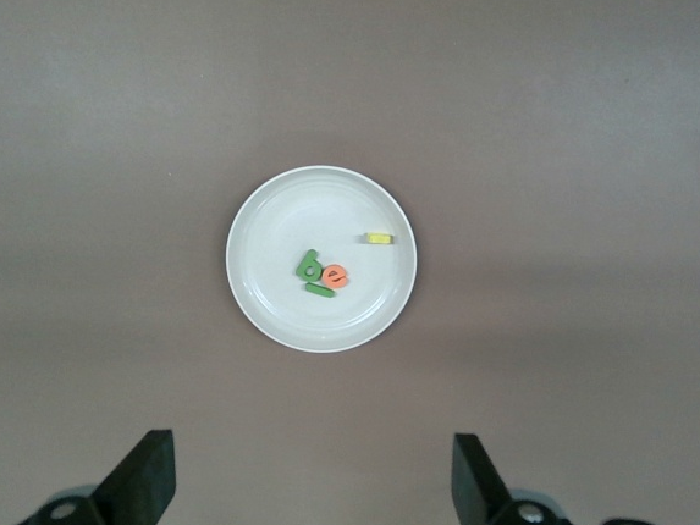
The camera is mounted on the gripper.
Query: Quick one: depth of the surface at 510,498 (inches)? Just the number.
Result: 4.5
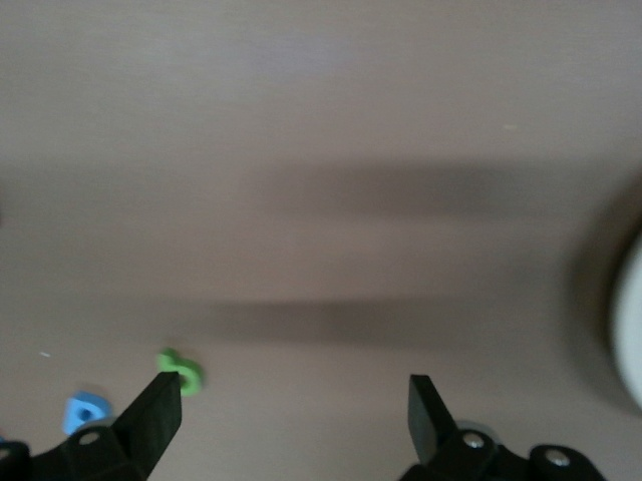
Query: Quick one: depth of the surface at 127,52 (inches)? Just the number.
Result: 7.9
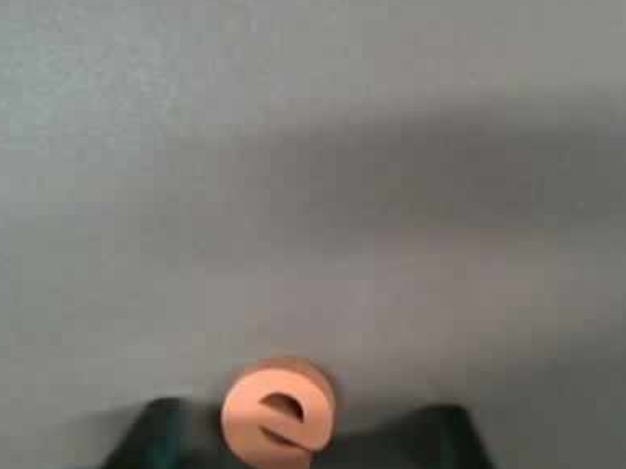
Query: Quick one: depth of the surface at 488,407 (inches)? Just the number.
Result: 5.9
